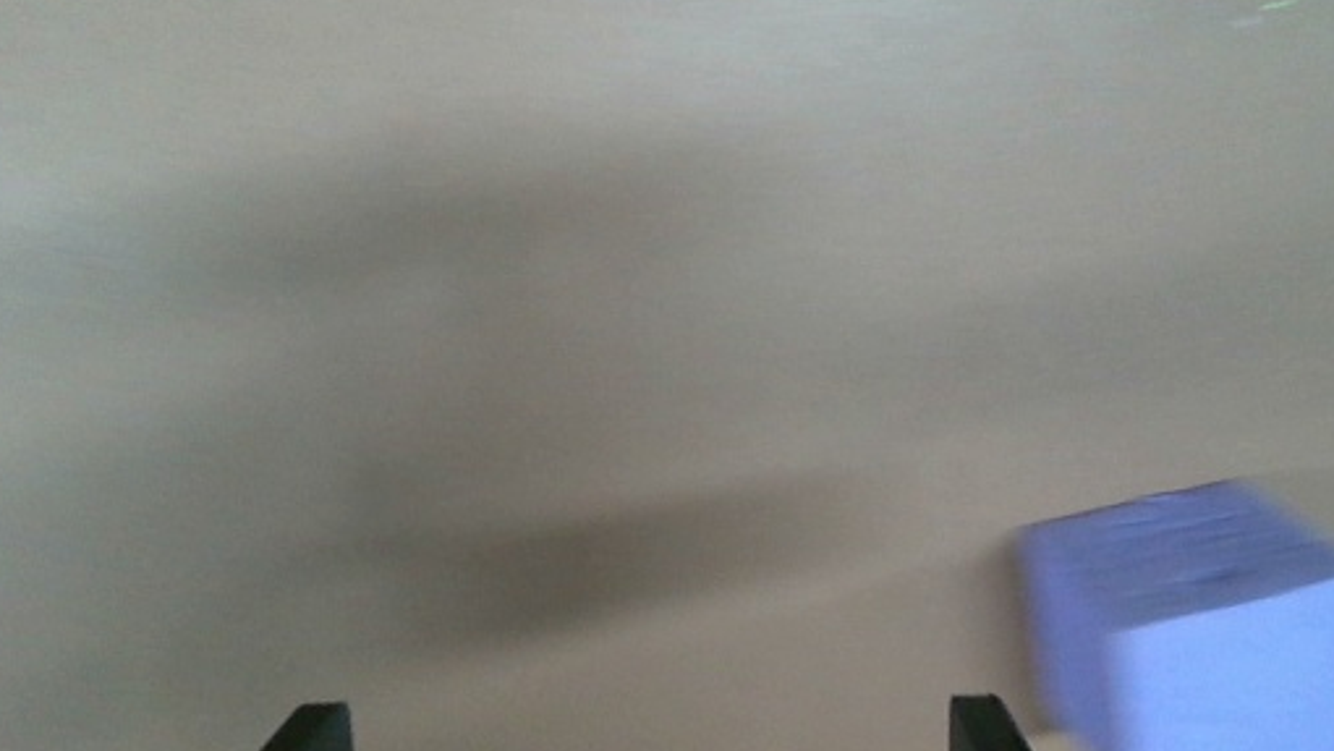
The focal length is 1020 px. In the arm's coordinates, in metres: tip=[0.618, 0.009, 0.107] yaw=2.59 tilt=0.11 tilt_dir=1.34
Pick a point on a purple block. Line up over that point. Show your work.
Purple block: at (1212, 652)
Spot straight below the gripper: (661, 473)
Error right in the image ≈ 0.127 m
Error up in the image ≈ -0.029 m
Image right, in the arm's axes = (cos(yaw), sin(yaw)) = (cos(2.59), sin(2.59)) = (-0.852, 0.524)
Image up, in the arm's axes = (-sin(yaw), cos(yaw)) = (-0.524, -0.852)
Move = error right × image right + error up × image up = 0.127 × (-0.852, 0.524) + (-0.029) × (-0.524, -0.852) = (-0.093, 0.091) m
New position = tip + move = (0.618, 0.009) + (-0.093, 0.091) = (0.525, 0.100) m
Length of the move = √((-0.093)² + 0.091²) = 0.130 m
Lined up to begin with (within 0.02 m)? 0.130 ≥ 0.02, so no
